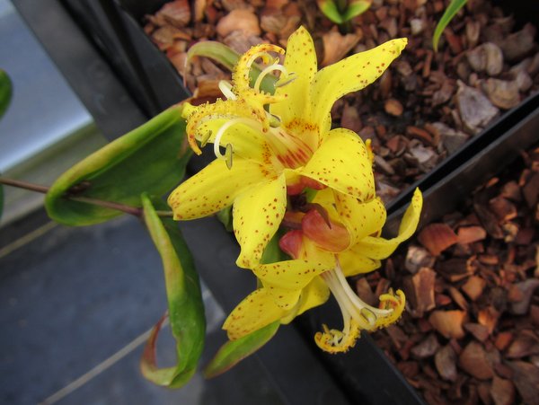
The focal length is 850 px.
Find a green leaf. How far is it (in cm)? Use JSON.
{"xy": [176, 301], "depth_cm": 22.7}
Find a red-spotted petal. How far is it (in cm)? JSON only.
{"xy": [216, 188], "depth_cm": 21.0}
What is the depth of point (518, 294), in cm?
29.1
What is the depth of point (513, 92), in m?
0.318
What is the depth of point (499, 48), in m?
0.332
